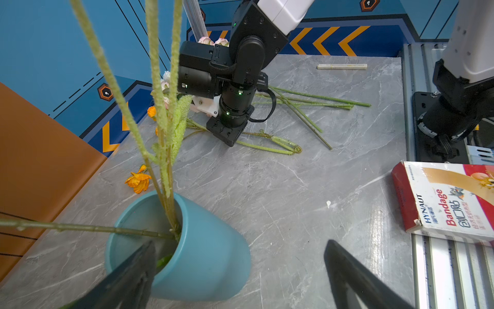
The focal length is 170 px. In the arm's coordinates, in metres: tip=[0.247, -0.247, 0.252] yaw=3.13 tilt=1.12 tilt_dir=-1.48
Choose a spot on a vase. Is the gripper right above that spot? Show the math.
Vase: at (203, 254)
Spot straight below the gripper: (270, 276)
Offset right in the image ≈ -0.043 m
Offset up in the image ≈ 0.008 m
Image right, in the arm's axes = (cos(yaw), sin(yaw)) = (cos(3.13), sin(3.13)) = (-1.000, 0.012)
Image up, in the arm's axes = (-sin(yaw), cos(yaw)) = (-0.012, -1.000)
Move = offset right × image right + offset up × image up = -0.043 × (-1.000, 0.012) + 0.008 × (-0.012, -1.000) = (0.043, -0.009) m
Goal = tip + move = (0.247, -0.247) + (0.043, -0.009) = (0.290, -0.256) m
Length of the move = √(0.043² + (-0.009)²) = 0.044 m
Lined up (within 0.02 m)? 0.044 ≥ 0.02, so no
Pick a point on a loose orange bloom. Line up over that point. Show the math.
Loose orange bloom: at (139, 180)
Spot straight below the gripper: (270, 276)
Offset right in the image ≈ -0.282 m
Offset up in the image ≈ 0.180 m
Image right, in the arm's axes = (cos(yaw), sin(yaw)) = (cos(3.13), sin(3.13)) = (-1.000, 0.012)
Image up, in the arm's axes = (-sin(yaw), cos(yaw)) = (-0.012, -1.000)
Move = offset right × image right + offset up × image up = -0.282 × (-1.000, 0.012) + 0.180 × (-0.012, -1.000) = (0.280, -0.183) m
Goal = tip + move = (0.247, -0.247) + (0.280, -0.183) = (0.527, -0.430) m
Length of the move = √(0.280² + (-0.183)²) = 0.334 m
Lined up already (within 0.02 m)? 0.334 ≥ 0.02, so no
